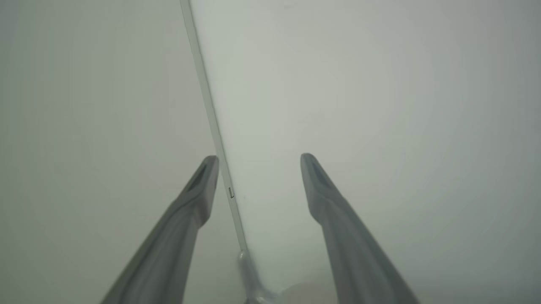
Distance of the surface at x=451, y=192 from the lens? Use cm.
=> ~39.5 centimetres
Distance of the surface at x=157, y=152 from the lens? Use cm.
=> ~49.4 centimetres
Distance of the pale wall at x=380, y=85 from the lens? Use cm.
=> ~42.1 centimetres
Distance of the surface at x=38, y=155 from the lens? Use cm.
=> ~31.1 centimetres
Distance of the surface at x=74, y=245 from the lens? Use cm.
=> ~34.8 centimetres
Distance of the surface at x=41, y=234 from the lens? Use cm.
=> ~31.5 centimetres
